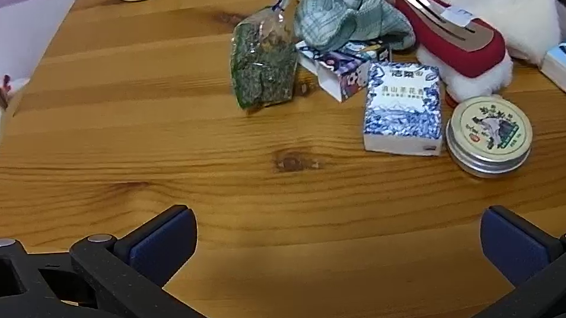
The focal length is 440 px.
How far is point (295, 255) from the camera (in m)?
0.225
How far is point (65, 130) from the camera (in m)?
0.290
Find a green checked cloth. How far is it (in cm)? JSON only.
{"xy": [355, 10], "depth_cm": 29.4}
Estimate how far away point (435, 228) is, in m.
0.234
